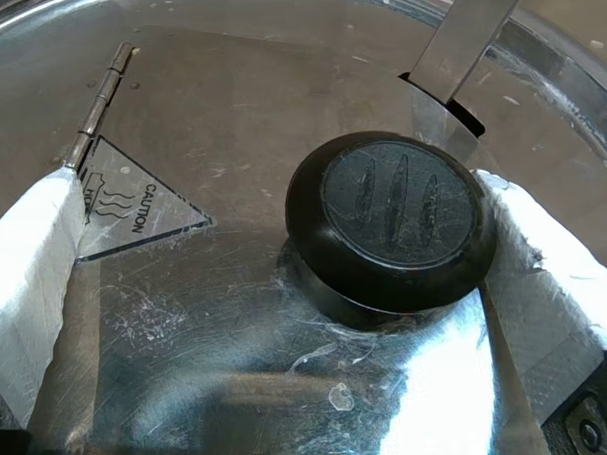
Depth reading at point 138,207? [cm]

Approximately 12.7 cm.

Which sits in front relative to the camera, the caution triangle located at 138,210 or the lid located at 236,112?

Pretty sure it's the caution triangle.

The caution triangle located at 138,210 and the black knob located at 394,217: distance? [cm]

Looks like 6.4 cm.

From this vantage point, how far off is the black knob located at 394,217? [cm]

Maybe 10.7 cm.

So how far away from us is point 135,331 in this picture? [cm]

11.1 cm from the camera.

